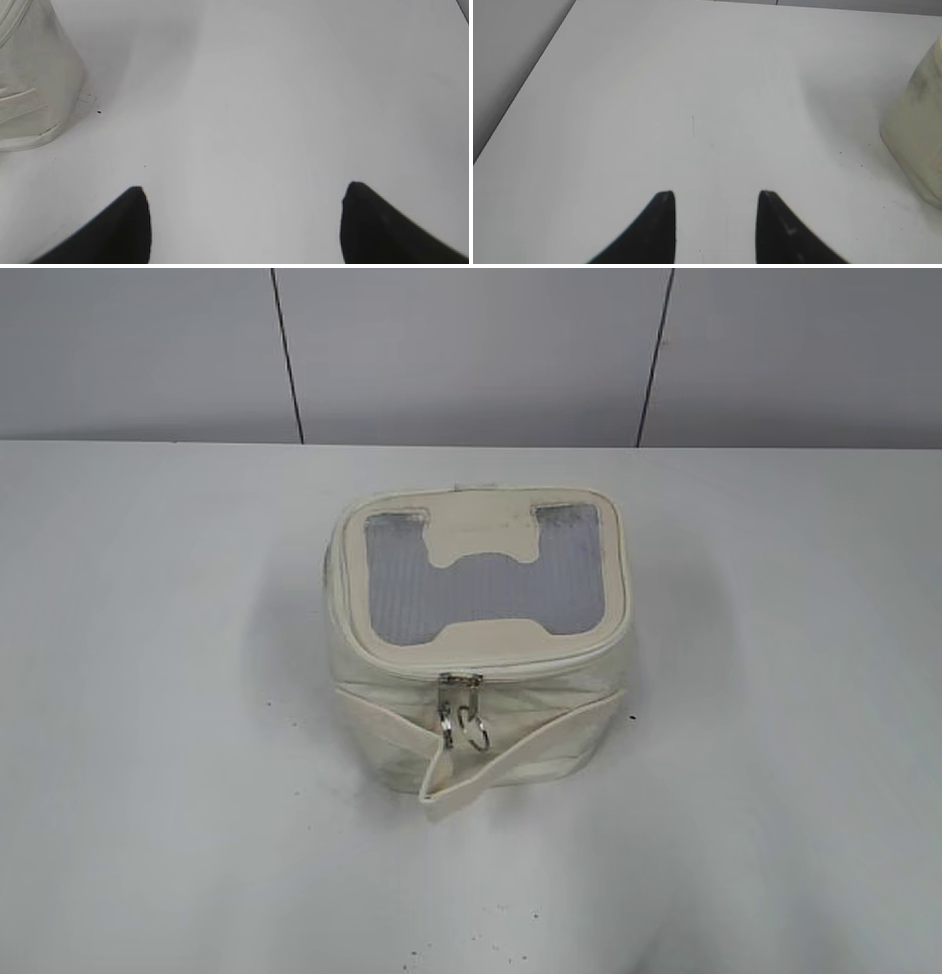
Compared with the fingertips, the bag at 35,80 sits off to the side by 18.0cm to the left.
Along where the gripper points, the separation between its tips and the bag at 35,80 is 23.2cm.
